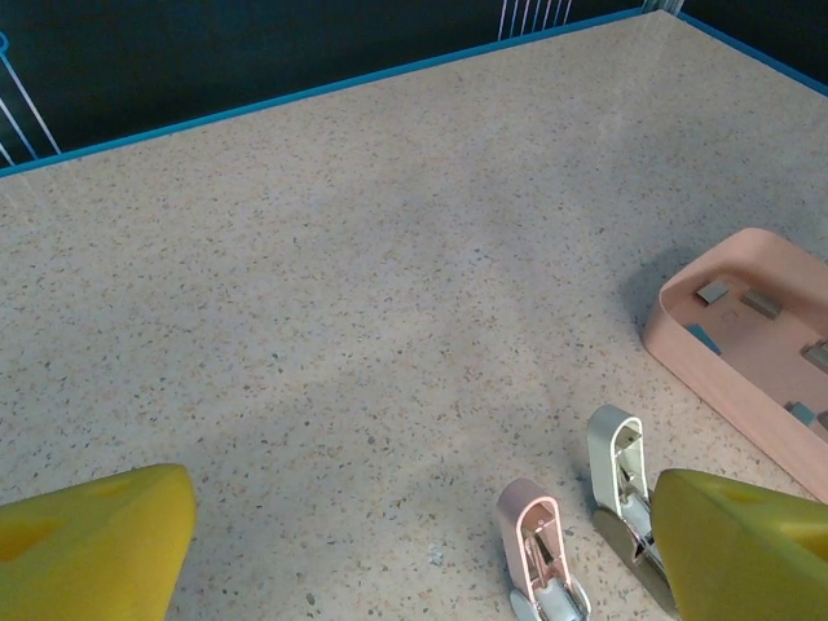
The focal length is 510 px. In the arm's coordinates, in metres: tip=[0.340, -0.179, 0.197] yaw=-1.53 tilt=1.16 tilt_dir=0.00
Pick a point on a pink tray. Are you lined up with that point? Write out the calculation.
Pink tray: pixel (743, 359)
Spot straight below the gripper: below the image
Offset right in the image ≈ 0.234 m
Offset up in the image ≈ 0.159 m
Image right, in the arm's axes = (cos(yaw), sin(yaw)) = (cos(-1.53), sin(-1.53)) = (0.041, -0.999)
Image up, in the arm's axes = (-sin(yaw), cos(yaw)) = (0.999, 0.041)
Move = offset right * image right + offset up * image up = 0.234 * (0.041, -0.999) + 0.159 * (0.999, 0.041) = (0.168, -0.227) m
Goal = tip + move = (0.340, -0.179) + (0.168, -0.227) = (0.508, -0.406) m
Distance to move = sqrt(0.168^2 + (-0.227)^2) = 0.282 m
Lined up (within 0.02 m)? 0.282 >= 0.02, so no
